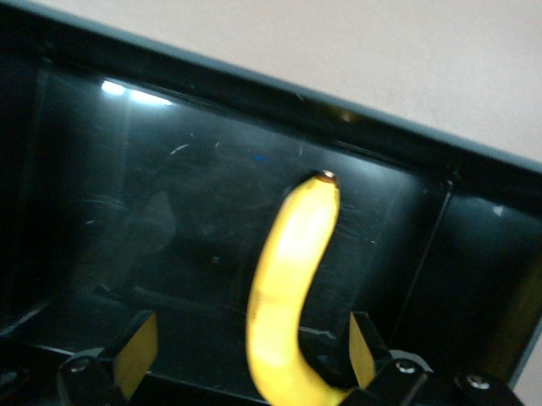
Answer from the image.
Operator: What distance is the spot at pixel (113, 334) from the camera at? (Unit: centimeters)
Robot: 25.6 centimeters
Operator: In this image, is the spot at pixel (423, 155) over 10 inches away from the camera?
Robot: No
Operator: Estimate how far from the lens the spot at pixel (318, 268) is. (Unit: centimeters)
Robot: 24.8 centimeters
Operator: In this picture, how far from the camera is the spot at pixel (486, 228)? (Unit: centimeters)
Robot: 21.1 centimeters
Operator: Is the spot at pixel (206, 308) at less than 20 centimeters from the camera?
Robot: No
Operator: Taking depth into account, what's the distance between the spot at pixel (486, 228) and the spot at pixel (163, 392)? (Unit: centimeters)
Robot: 26.3 centimeters
